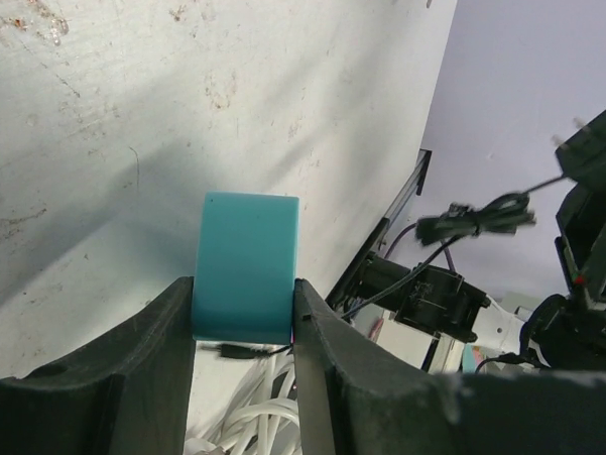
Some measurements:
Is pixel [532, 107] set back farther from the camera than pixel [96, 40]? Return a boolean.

true

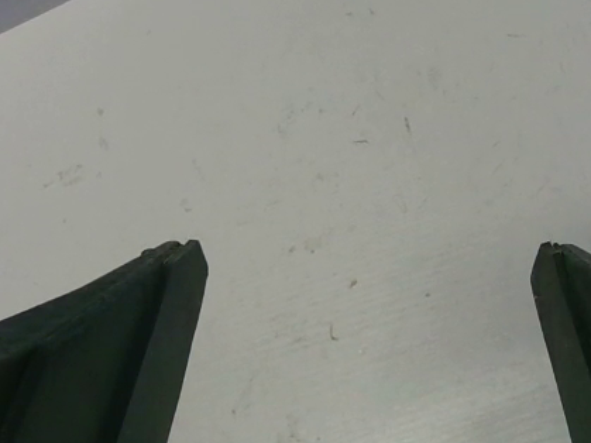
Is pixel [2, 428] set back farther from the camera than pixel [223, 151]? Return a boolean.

false

